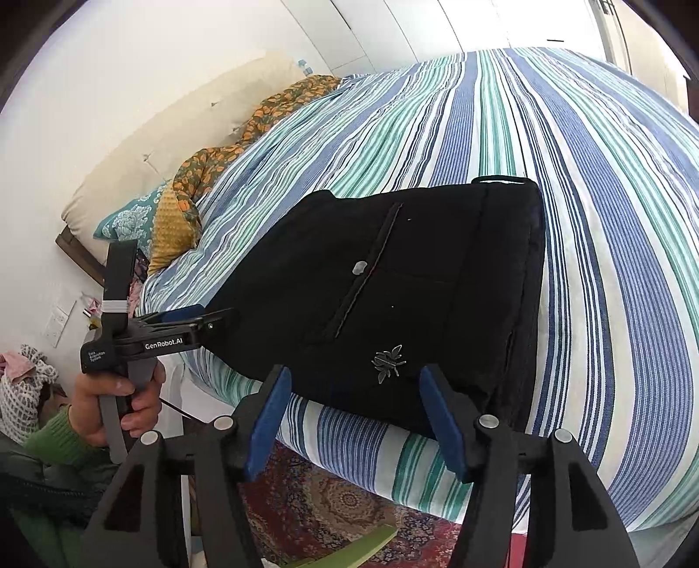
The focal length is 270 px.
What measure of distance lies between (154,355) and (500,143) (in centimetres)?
48.0

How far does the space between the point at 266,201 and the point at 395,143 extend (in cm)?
31.5

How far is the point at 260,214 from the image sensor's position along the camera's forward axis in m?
0.544

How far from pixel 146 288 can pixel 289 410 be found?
72.9 cm

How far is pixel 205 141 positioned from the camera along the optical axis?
0.925 m

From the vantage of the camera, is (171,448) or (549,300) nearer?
(171,448)

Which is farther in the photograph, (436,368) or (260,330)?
(260,330)

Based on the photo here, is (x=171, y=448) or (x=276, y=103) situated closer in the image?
(x=171, y=448)

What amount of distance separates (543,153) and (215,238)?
69.5 centimetres

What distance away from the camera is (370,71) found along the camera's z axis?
5.483ft

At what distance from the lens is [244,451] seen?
64mm

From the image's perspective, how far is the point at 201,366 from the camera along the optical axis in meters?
0.336

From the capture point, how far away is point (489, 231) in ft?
0.553

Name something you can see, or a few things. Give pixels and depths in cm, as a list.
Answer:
- cream headboard (175, 144): 82.7 cm
- small silver button (359, 268): 20.6 cm
- metal bee-shaped emblem (388, 361): 15.4 cm
- red patterned rug (332, 503): 56.8 cm

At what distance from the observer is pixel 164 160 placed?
0.807 m

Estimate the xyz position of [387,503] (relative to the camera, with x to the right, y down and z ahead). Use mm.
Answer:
(87, 491, 519)

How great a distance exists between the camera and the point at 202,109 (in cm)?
88.2

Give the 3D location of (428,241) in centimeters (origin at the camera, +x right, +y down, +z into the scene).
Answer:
(5.7, -4.5, 19.0)
